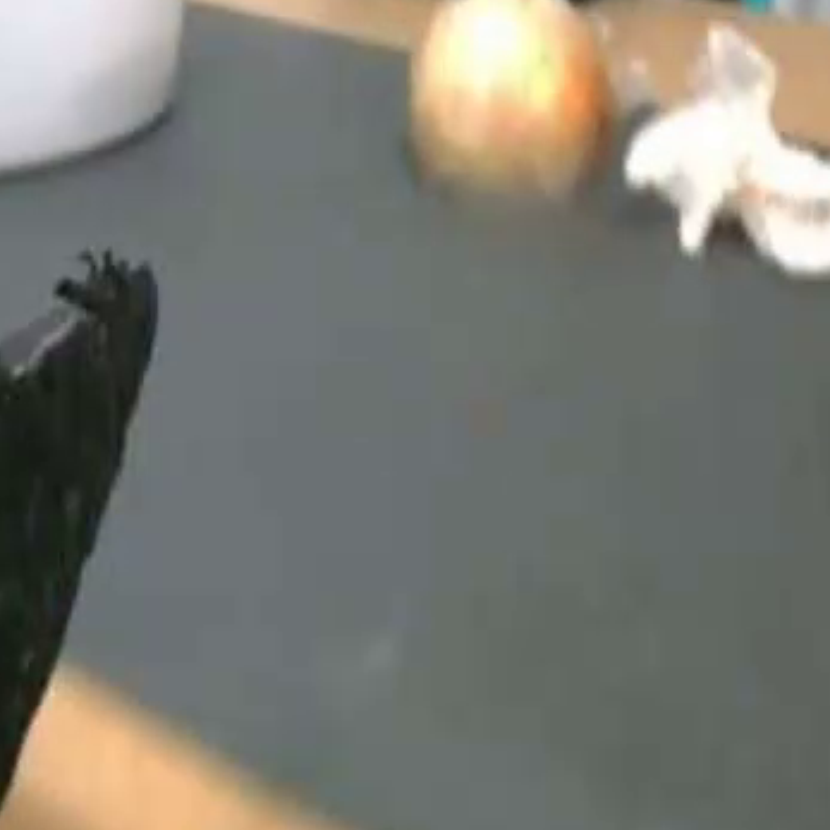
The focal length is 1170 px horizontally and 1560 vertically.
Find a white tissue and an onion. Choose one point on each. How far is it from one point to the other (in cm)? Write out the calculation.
White tissue: at (828, 223), depth: about 44.2 cm
Onion: at (510, 72), depth: about 47.1 cm
Offset in the image plane: about 13.0 cm
Depth offset = 47.1 - 44.2 = 2.9 cm
Total distance = sqrt(offset in the image plane^2 + depth offset^2) = sqrt(13.0^2 + 2.9^2) = 13.3 cm
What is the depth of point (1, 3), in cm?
43.0
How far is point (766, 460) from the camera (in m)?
0.322
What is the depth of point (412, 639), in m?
0.257
